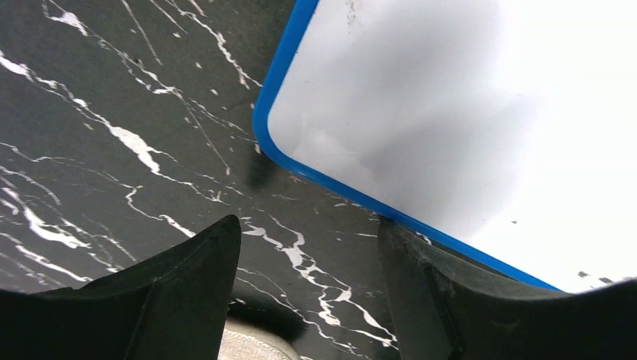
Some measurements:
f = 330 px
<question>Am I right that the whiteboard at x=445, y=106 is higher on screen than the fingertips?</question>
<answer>Yes.</answer>
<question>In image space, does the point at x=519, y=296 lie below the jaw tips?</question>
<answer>Yes.</answer>
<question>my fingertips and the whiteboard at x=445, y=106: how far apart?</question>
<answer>Around 7.6 centimeters, I'd say.</answer>
